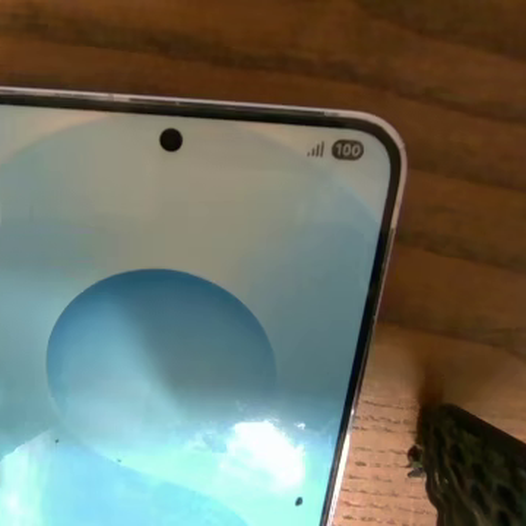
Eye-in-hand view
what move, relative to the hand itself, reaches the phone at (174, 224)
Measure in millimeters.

You'd move 2 millimeters to the left, 45 millimeters up and 1 millimeter back.

